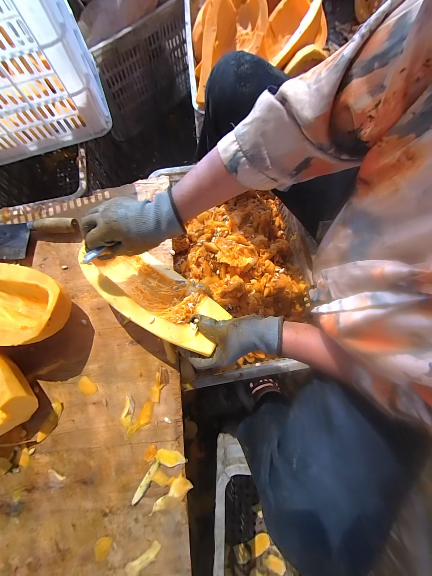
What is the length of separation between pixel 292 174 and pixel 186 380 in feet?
1.321

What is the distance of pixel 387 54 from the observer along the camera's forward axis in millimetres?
160

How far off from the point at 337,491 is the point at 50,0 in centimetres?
84.4

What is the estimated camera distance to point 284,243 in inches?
21.24

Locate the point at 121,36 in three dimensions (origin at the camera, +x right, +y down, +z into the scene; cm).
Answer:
(-28.7, -76.8, 64.4)

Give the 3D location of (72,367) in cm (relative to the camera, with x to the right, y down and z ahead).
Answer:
(-27.1, 15.1, 40.0)

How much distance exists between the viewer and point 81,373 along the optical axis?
0.397 meters

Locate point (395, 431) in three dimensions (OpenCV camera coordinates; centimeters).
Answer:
(24.5, 19.6, 28.9)

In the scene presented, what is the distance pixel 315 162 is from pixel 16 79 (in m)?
0.573

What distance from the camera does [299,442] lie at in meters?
0.271

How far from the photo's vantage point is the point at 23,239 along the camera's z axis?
44.5 cm

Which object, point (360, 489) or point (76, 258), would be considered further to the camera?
point (76, 258)

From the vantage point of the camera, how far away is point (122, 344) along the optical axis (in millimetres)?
410

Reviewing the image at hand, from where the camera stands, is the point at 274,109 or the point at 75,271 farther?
the point at 75,271

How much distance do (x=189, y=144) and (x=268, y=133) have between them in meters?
0.953

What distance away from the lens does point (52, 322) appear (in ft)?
1.152

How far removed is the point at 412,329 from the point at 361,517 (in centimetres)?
19.5

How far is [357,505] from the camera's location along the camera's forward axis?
0.700 ft

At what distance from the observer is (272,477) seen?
0.262m

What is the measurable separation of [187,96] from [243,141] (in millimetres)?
978

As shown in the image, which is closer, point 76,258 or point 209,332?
point 209,332
